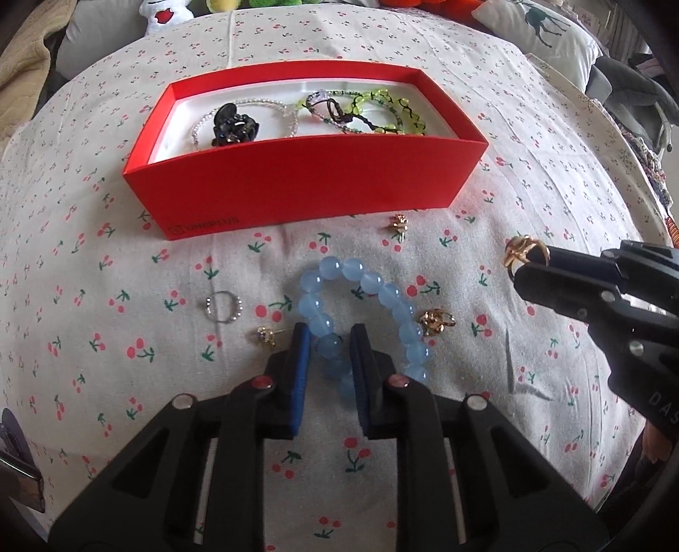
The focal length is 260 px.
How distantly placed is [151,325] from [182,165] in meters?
0.080

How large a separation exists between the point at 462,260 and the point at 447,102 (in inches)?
3.87

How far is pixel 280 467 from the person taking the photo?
8.5cm

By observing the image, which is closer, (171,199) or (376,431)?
(376,431)

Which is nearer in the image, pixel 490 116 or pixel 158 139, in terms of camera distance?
pixel 158 139

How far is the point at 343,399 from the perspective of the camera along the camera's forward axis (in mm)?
104

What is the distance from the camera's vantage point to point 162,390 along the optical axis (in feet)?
0.317

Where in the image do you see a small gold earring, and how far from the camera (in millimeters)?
[265, 335], 114 millimeters

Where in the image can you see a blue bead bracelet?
[361, 277]

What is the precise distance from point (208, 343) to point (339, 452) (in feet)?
0.253

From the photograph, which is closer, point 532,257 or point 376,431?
point 376,431

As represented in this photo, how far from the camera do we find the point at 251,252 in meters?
0.130

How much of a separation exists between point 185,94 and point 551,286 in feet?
0.759

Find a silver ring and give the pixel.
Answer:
[223, 306]

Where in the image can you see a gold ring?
[435,321]

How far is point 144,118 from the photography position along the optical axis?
174 mm

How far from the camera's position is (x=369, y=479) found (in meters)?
0.084

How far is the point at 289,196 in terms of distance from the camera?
12.1 cm

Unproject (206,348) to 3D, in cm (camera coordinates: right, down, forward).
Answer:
(-5.7, 3.8, 10.9)

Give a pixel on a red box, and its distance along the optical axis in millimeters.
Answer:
(306, 187), 118 millimeters

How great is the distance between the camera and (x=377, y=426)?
6.4 centimetres

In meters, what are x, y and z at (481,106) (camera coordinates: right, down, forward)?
(0.170, -0.179, 0.213)
